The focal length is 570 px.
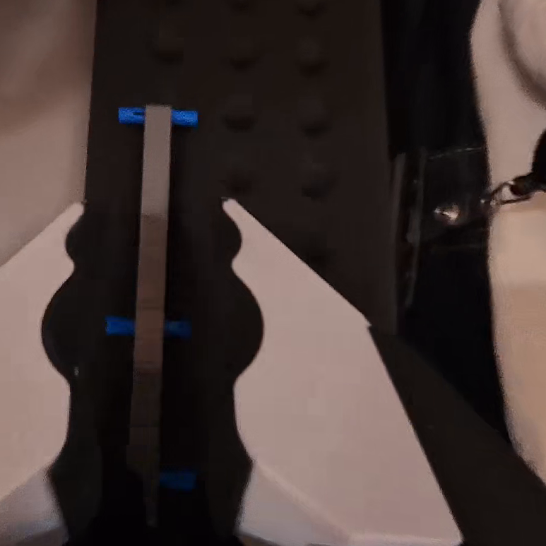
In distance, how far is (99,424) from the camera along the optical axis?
0.156 m

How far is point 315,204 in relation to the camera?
0.182m

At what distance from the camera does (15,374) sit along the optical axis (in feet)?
0.260

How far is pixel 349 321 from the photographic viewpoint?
0.101m

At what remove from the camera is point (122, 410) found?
15.6 cm

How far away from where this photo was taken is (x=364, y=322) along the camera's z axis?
10.2cm

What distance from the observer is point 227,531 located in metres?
0.154

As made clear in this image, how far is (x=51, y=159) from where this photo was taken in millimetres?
185
